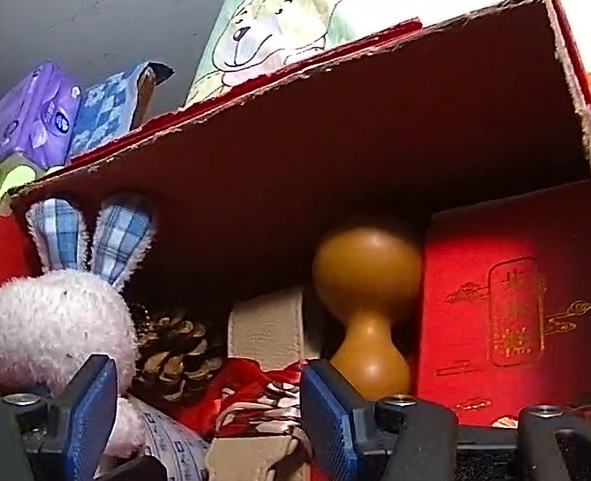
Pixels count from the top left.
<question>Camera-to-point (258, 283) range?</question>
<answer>Looking through the camera, point (258, 283) is about 34.4 cm away.</answer>
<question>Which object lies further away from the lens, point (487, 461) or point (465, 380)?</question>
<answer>Ranking point (487, 461) and point (465, 380) by depth, the farther comes out as point (465, 380).</answer>
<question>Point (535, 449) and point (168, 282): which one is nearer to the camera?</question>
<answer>Measured from the camera, the closer of point (535, 449) and point (168, 282) is point (535, 449).</answer>
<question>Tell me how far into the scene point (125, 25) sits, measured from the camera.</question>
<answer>Measured from the camera, point (125, 25) is 75.3 cm away.</answer>
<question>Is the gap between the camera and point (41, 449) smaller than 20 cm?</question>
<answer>Yes.</answer>
